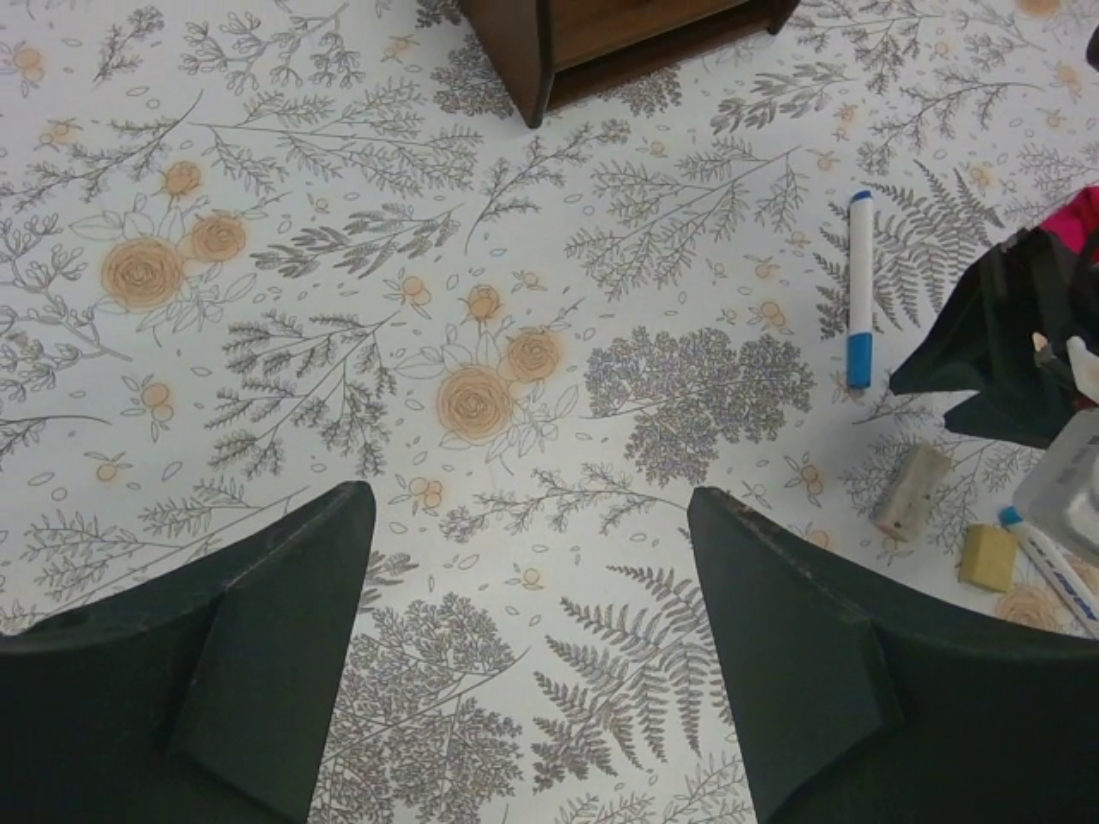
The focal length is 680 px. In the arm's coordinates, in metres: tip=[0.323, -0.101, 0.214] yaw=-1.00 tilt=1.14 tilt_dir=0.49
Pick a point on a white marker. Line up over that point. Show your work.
White marker: at (861, 215)
Going straight down, the gripper lands at: (473, 553)
Error right in the image: about 0.225 m
Error up in the image: about 0.198 m
Image right, in the arm's axes = (cos(yaw), sin(yaw)) = (cos(-1.00), sin(-1.00)) = (0.540, -0.841)
Image up, in the arm's axes = (-sin(yaw), cos(yaw)) = (0.841, 0.540)
Move = error right * image right + error up * image up = 0.225 * (0.540, -0.841) + 0.198 * (0.841, 0.540) = (0.288, -0.082) m
Goal = tip + move = (0.323, -0.101) + (0.288, -0.082) = (0.611, -0.183) m
Distance to move = sqrt(0.288^2 + (-0.082)^2) = 0.299 m
Lined up before the move (within 0.02 m)? 0.299 >= 0.02, so no
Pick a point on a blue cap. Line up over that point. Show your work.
Blue cap: at (861, 344)
Going straight down, the gripper lands at: (473, 553)
Error right in the image: about 0.215 m
Error up in the image: about 0.117 m
Image right, in the arm's axes = (cos(yaw), sin(yaw)) = (cos(-1.00), sin(-1.00)) = (0.540, -0.841)
Image up, in the arm's axes = (-sin(yaw), cos(yaw)) = (0.841, 0.540)
Move = error right * image right + error up * image up = 0.215 * (0.540, -0.841) + 0.117 * (0.841, 0.540) = (0.214, -0.118) m
Goal = tip + move = (0.323, -0.101) + (0.214, -0.118) = (0.537, -0.219) m
Distance to move = sqrt(0.214^2 + (-0.118)^2) = 0.244 m
Lined up before the move (within 0.02 m)? 0.244 >= 0.02, so no
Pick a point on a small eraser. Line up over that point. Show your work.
Small eraser: at (902, 514)
Going straight down, the gripper lands at: (473, 553)
Error right in the image: about 0.228 m
Error up in the image: about 0.021 m
Image right, in the arm's axes = (cos(yaw), sin(yaw)) = (cos(-1.00), sin(-1.00)) = (0.540, -0.841)
Image up, in the arm's axes = (-sin(yaw), cos(yaw)) = (0.841, 0.540)
Move = error right * image right + error up * image up = 0.228 * (0.540, -0.841) + 0.021 * (0.841, 0.540) = (0.141, -0.180) m
Goal = tip + move = (0.323, -0.101) + (0.141, -0.180) = (0.464, -0.281) m
Distance to move = sqrt(0.141^2 + (-0.180)^2) = 0.229 m
Lined up before the move (within 0.02 m)? 0.229 >= 0.02, so no
